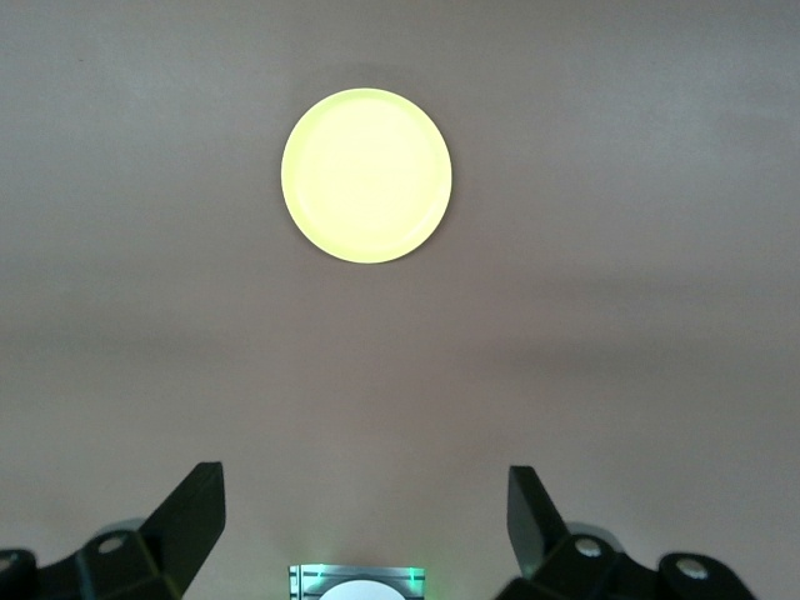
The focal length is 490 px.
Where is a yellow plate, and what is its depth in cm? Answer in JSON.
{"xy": [365, 169], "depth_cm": 53.8}
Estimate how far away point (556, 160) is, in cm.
54.0
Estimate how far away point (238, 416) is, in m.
0.62
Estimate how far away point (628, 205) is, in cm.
55.4
